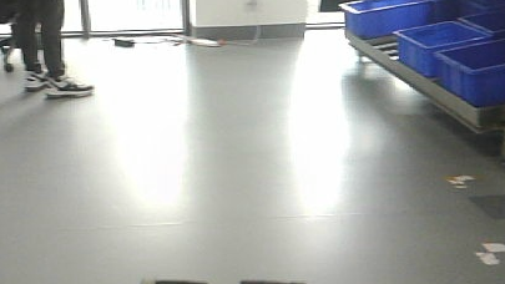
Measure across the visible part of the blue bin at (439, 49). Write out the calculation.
Real size ≈ 43.2 cm
Edges: (399, 57), (483, 41)
Size in the image = √((483 - 399)² + (57 - 41)²) = 86 px
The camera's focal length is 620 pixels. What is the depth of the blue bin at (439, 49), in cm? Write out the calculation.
Distance = focal length × real size / size in the image = 620 × 43.2 / 86 = 311.4 cm
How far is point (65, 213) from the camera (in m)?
2.185
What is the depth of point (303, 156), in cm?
265.6
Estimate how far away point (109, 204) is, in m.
2.247
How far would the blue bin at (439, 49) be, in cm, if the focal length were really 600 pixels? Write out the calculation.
Distance = focal length × real size / size in the image = 600 × 43.2 / 86 = 301.4 cm
